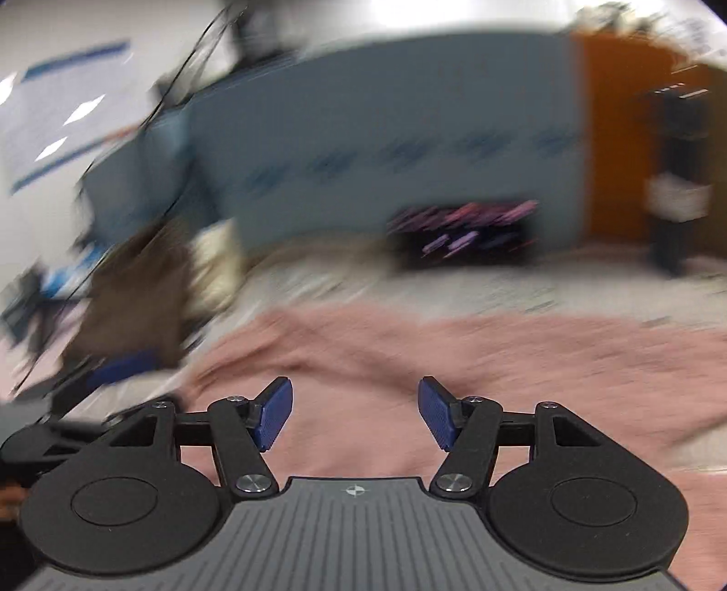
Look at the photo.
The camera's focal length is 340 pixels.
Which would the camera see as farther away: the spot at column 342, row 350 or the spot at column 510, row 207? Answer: spot at column 510, row 207
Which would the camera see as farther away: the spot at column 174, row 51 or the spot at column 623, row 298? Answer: spot at column 174, row 51
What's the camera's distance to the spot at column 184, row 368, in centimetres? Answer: 32.2
